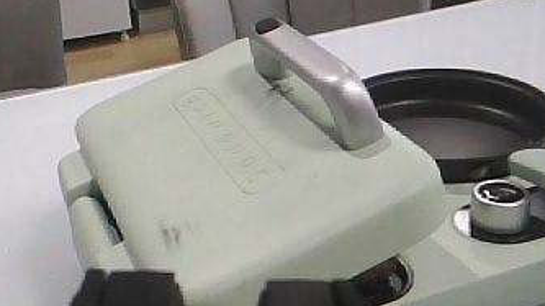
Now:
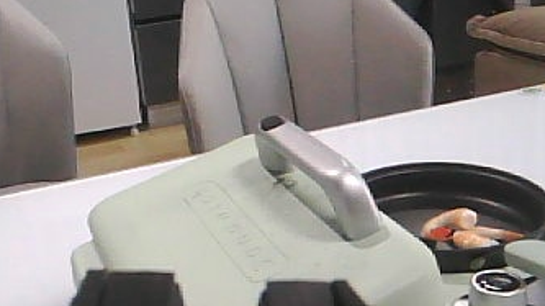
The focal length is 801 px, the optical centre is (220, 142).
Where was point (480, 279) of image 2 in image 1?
[482, 189]
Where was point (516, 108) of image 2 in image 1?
[518, 12]
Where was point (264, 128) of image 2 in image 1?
[259, 31]
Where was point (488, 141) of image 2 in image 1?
[489, 46]
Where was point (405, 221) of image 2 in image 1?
[406, 129]
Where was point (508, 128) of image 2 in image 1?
[510, 32]
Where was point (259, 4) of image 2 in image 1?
out of view
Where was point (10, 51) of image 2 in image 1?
out of view
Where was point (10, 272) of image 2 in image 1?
out of view
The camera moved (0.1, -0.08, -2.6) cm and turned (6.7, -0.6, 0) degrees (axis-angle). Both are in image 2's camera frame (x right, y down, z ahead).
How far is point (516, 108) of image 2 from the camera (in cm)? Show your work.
Match in image 1: (518, 12)
Lens distortion: small
Without the rotation = (518, 12) rotated by (-6.7, 0.6, 0) degrees = (524, 106)
Disparity in x = 524 − 516 = 8 px, too small to triangulate
Depth by eye ≈ 106.1 cm
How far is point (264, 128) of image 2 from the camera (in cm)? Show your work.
Match in image 1: (259, 31)
Lens distortion: small
Without the rotation = (259, 31) rotated by (-6.7, 0.6, 0) degrees = (267, 125)
Disparity in x = 267 − 264 = 3 px, too small to triangulate
Depth by eye ≈ 54.8 cm
